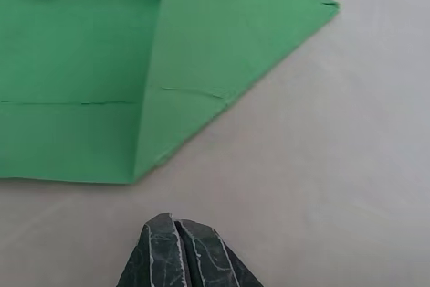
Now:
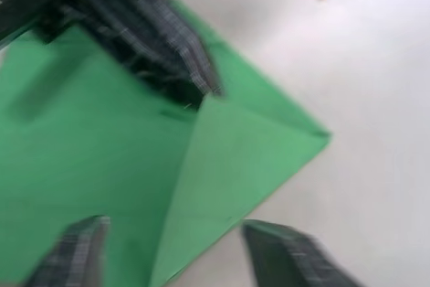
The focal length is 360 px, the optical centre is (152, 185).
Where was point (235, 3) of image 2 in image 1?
out of view
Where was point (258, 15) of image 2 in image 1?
out of view
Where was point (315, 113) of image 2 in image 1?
out of view
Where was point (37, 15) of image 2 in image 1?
out of view
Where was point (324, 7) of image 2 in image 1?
out of view
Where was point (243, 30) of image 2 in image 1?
out of view
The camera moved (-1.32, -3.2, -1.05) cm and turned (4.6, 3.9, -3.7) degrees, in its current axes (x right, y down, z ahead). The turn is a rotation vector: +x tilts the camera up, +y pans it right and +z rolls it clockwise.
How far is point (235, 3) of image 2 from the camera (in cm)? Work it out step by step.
In image 1: out of view, so can't triangulate
Depth ≈ 20.4 cm
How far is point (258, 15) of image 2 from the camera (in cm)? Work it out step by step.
In image 1: out of view, so can't triangulate
Depth ≈ 19.9 cm
